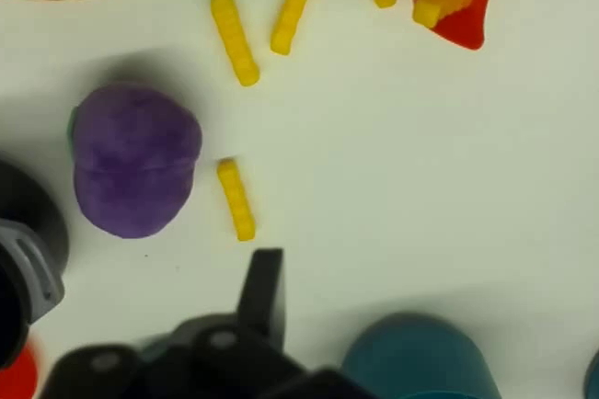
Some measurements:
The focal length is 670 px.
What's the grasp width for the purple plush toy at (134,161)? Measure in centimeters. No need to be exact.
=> 6
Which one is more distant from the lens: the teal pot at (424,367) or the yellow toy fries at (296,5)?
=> teal pot
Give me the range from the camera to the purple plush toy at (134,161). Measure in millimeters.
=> 352
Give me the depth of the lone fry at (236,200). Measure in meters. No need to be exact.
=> 0.42
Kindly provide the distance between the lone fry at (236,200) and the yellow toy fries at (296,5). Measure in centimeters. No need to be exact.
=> 13
